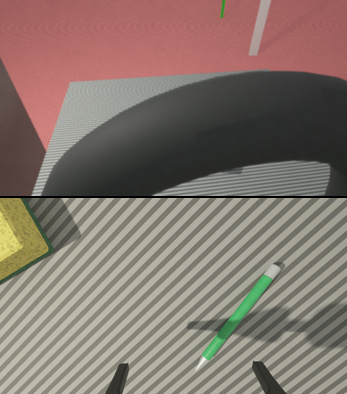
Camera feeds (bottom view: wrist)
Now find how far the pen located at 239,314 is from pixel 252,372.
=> I get 6.2 centimetres.
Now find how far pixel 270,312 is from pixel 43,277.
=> I get 21.9 centimetres.
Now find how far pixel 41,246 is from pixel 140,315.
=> I get 10.5 centimetres.
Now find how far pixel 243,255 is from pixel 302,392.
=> I get 14.2 centimetres.
